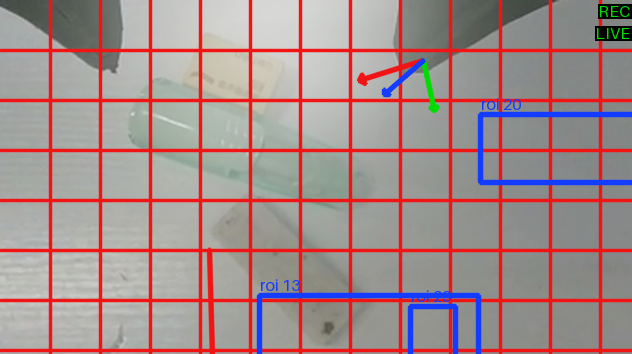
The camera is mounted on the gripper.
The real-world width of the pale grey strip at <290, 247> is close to 21mm.
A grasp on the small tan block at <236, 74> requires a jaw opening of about 20mm.
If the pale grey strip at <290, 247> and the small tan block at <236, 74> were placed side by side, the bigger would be the pale grey strip.
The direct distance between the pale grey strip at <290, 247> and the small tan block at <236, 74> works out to 65mm.
